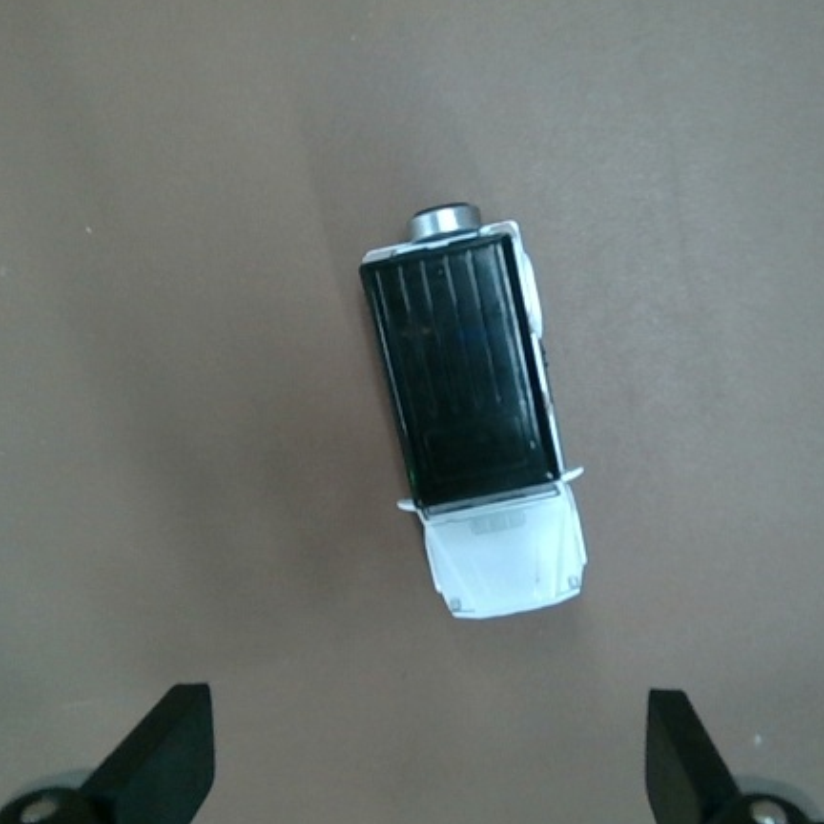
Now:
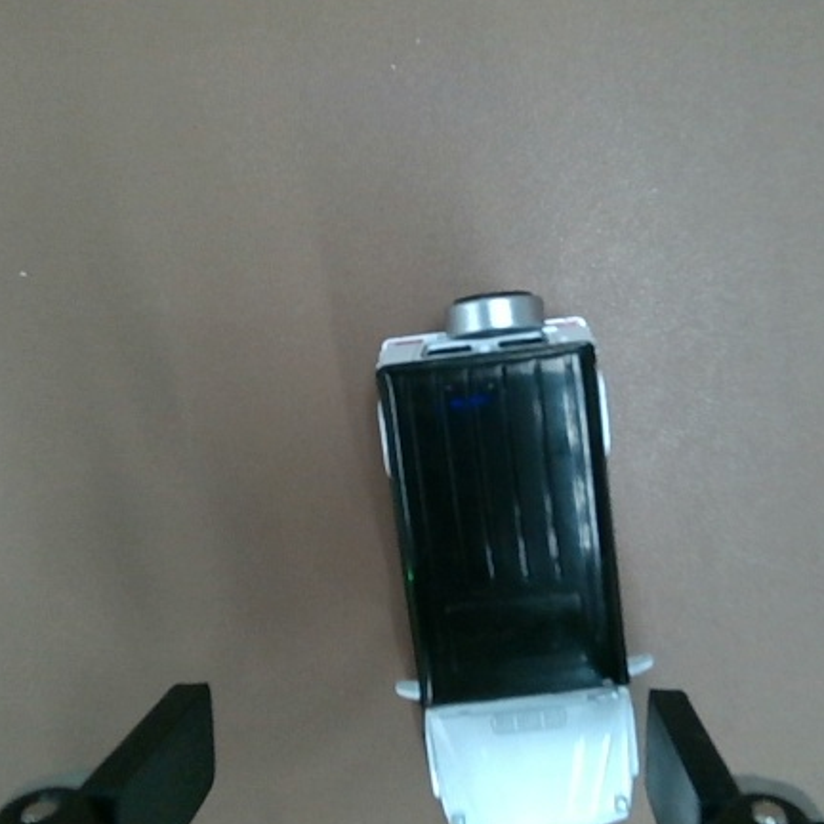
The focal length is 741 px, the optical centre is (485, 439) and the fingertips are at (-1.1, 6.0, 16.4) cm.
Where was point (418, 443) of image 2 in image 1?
[391, 317]
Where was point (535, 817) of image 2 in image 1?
[511, 597]
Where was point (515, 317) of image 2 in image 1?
[458, 222]
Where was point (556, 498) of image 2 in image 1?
[493, 347]
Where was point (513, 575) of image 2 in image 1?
[469, 406]
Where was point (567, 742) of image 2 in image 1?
[527, 535]
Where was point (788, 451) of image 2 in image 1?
[688, 310]
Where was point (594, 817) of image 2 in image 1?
[555, 593]
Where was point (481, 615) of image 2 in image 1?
[450, 437]
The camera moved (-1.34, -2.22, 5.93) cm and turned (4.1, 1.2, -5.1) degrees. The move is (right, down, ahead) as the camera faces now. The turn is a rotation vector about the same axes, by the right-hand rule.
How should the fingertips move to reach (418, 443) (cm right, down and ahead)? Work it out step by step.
Same point in image 1: (391, 317)
Lens distortion: small
With the camera's turn undone = (391, 317) rotated by (-4.1, -1.2, 5.1) degrees = (385, 362)
Shift in y = 362 − 443 = -81 px
Pixels from centre = 362 − 439 = -77 px
Depth = (focal length × move down − pixels from centre × move ahead) / shift = (741 × (-2.22) − (-77) × 5.93) / (-81) = (-1645.02 − (-456.61)) / (-81) = -1188.41 / (-81) = 14.7 cm
Right of the camera = (x − centre x) × depth / focal length = (418 − 485) × 14.7 / 741 = -1.3 cm
Down from the camera = (y − centre y) × depth / focal length = (443 − 439) × 14.7 / 741 = 0.1 cm
Offset = (right, down, depth) − fingertips = (-1.3, 0.1, 14.7) − (-1.1, 6.0, 16.4) = (-0.2, -5.9, -1.7) cm
Is that point where the fingertips would close? no
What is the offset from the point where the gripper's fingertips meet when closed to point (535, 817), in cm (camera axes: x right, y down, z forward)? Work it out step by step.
Same point in image 1: (511, 597)
Lens distortion: small
With the camera's turn undone = (511, 597) rotated by (-4.1, -1.2, 5.1) degrees = (479, 654)
Shift in y = 654 − 817 = -163 px
Pixels from centre = 654 − 439 = 215 px
Depth = (focal length × move down − pixels from centre × move ahead) / shift = (741 × (-2.22) − 215 × 5.93) / (-163) = (-1645.02 − 1274.95) / (-163) = -2919.97 / (-163) = 17.9 cm
Right of the camera = (x − centre x) × depth / focal length = (535 − 485) × 17.9 / 741 = 1.2 cm
Down from the camera = (y − centre y) × depth / focal length = (817 − 439) × 17.9 / 741 = 9.1 cm
Offset = (right, down, depth) − fingertips = (1.2, 9.1, 17.9) − (-1.1, 6.0, 16.4) = (2.3, 3.1, 1.5) cm
Is that point where the fingertips would close? no
